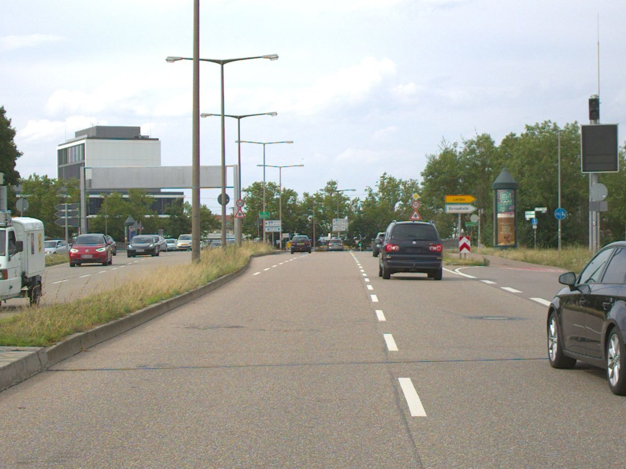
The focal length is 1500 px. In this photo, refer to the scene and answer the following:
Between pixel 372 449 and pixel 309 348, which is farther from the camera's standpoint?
pixel 309 348

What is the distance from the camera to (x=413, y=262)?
43.0 metres

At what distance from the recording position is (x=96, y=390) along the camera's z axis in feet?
43.8

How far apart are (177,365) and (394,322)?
28.0 ft

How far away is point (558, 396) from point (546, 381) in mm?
1376

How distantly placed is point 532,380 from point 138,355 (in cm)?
467

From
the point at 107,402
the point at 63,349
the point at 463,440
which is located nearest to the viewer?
the point at 463,440

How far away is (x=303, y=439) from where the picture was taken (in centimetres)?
1070

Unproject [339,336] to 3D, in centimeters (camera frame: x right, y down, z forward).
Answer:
(37, 140, 2078)

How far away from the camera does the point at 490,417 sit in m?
12.0

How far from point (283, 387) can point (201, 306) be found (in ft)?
44.6

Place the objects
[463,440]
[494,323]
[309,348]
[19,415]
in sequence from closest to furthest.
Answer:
1. [463,440]
2. [19,415]
3. [309,348]
4. [494,323]

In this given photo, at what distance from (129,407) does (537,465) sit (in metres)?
3.91

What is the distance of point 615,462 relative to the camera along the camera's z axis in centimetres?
986

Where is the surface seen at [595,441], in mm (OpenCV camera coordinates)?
(2015, 1465, 10729)

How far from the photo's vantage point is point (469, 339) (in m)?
20.6

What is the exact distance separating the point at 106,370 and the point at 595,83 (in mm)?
39887

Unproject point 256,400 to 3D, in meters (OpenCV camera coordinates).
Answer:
(-0.48, 1.42, 12.87)

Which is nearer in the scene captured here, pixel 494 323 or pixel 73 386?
pixel 73 386

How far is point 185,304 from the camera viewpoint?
26.6 metres

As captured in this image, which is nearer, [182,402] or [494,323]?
[182,402]

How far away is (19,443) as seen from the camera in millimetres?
10237

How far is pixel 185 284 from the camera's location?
27519 millimetres
